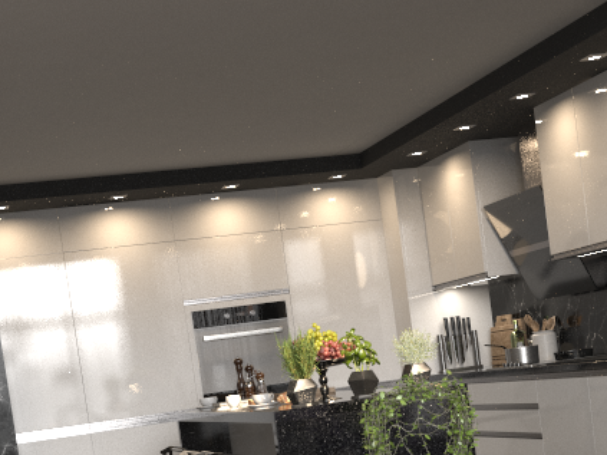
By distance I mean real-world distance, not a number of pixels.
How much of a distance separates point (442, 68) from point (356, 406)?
71.3 inches

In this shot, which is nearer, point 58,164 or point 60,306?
point 58,164

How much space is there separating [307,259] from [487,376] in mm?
1790

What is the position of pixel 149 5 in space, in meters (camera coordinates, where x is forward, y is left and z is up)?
(4.64, 0.54, 0.76)

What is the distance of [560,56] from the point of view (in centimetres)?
591

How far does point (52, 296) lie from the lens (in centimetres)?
821

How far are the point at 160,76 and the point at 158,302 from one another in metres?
2.96

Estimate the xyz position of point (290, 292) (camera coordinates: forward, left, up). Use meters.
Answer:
(8.67, 0.09, -0.44)

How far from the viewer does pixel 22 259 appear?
8.19 metres

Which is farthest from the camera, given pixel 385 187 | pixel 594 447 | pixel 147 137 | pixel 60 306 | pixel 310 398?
pixel 385 187

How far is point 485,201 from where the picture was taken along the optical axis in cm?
790

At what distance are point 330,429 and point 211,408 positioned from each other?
1.73 m

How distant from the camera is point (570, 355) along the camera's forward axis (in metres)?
7.18

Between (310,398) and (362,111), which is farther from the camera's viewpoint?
(362,111)

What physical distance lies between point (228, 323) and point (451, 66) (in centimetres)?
289

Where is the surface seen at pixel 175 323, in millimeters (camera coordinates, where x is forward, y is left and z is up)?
(8417, 852, -637)

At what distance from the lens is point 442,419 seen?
5.50m

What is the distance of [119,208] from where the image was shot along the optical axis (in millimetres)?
8422

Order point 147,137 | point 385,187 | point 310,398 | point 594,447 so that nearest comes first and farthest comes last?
point 310,398, point 594,447, point 147,137, point 385,187

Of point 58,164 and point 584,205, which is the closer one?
point 584,205

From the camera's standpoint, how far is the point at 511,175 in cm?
797

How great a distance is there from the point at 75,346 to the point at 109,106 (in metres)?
2.53

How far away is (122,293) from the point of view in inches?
328
